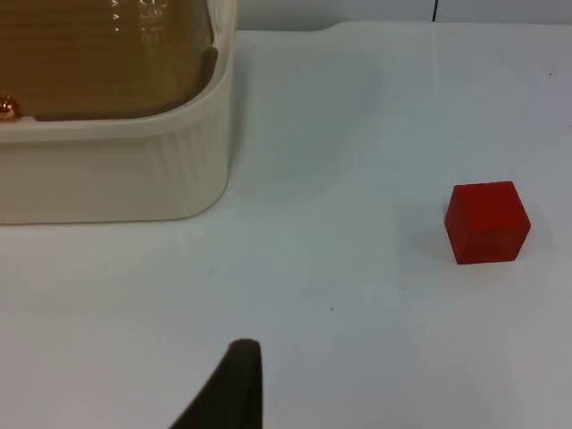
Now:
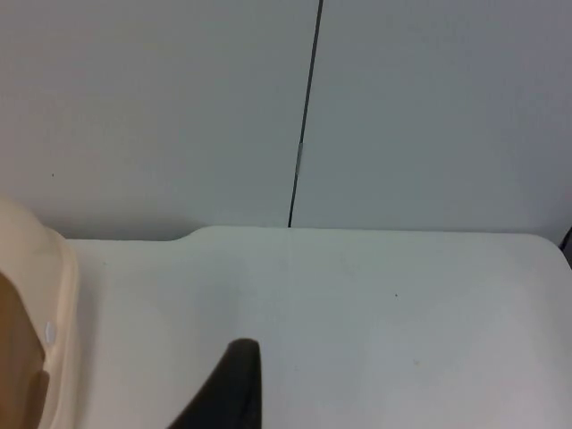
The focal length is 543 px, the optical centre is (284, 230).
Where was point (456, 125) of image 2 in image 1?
out of view
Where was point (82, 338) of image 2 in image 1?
[235, 97]
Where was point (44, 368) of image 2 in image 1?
[213, 46]
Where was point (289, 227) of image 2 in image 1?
[433, 21]
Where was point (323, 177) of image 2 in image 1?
out of view
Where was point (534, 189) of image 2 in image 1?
out of view
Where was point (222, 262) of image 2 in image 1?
[365, 48]
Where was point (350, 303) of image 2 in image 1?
[500, 80]
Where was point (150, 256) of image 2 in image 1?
[294, 43]
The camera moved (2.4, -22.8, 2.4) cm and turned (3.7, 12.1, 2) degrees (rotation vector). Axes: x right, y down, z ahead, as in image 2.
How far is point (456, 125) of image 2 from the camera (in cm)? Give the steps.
Match in image 1: out of view, so can't triangulate
Depth by eye ≈ 63.3 cm
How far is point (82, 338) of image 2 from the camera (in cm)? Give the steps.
Match in image 1: (235, 97)
Lens distortion: small
Corrected for the turn = (235, 97) rotated by (-3.7, -12.1, -2) degrees = (113, 133)
Disparity in y = 133 - 338 = -205 px
Pixels from centre = 133 - 230 = -97 px
Depth = (focal length × move down - pixels from centre × move ahead) / disparity = (543 × (-22.8) - (-97) × 2.4) / (-205) = (-12380.4 - (-232.8)) / (-205) = -12147.6 / (-205) = 59.3 cm
